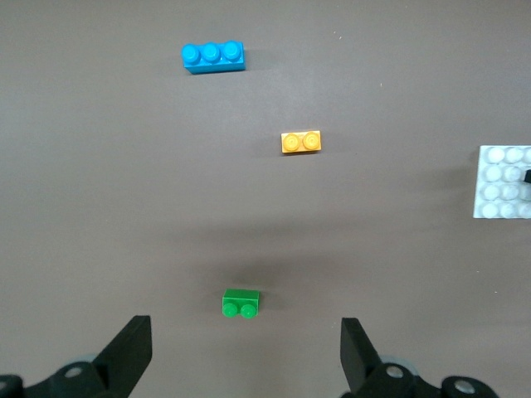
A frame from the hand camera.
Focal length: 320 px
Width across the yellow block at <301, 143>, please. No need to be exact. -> Something like 3 cm.
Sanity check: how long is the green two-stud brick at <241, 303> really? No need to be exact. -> I'd put the green two-stud brick at <241, 303> at 6 cm.
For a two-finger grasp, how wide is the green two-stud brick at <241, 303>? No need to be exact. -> 4 cm or so.
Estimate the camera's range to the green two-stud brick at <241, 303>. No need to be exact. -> Roughly 57 cm from the viewpoint.
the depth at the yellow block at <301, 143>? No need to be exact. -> Its depth is about 52 cm.
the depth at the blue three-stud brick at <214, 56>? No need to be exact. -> About 49 cm.
